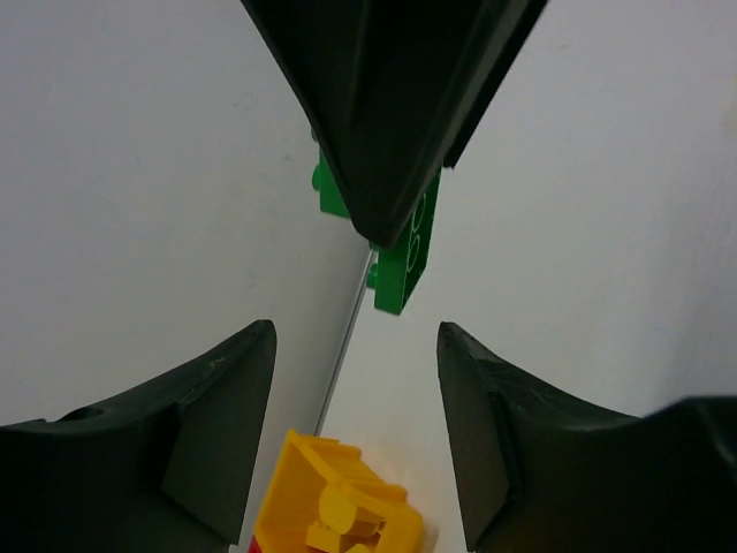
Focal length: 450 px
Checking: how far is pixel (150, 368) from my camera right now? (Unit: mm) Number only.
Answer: 538
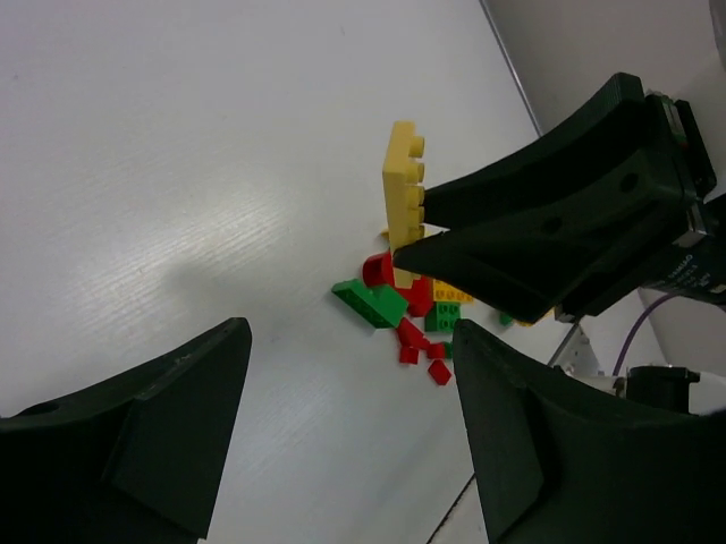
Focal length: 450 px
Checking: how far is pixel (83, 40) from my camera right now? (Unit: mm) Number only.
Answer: 305
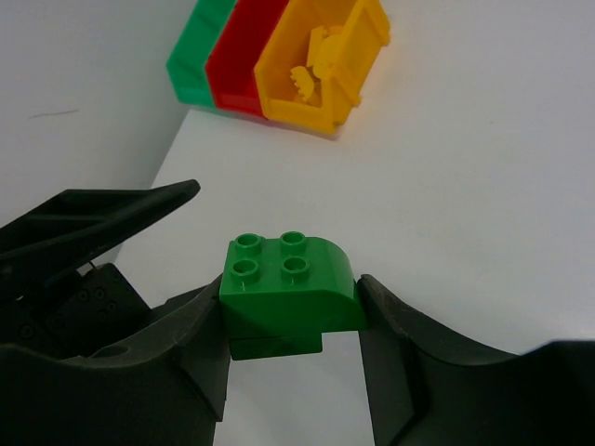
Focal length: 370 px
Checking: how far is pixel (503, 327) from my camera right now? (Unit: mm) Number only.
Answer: 300
